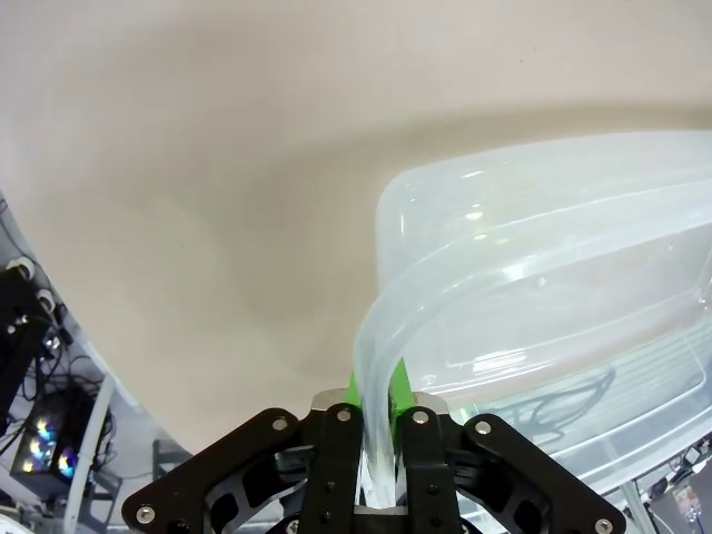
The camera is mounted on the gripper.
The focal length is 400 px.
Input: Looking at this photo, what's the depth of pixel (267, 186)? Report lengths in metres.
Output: 0.169 metres
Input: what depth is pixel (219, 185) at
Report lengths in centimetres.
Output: 16.5 centimetres
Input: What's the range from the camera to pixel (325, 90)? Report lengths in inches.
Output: 5.8 inches
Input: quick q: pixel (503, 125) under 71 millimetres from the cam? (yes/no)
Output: no
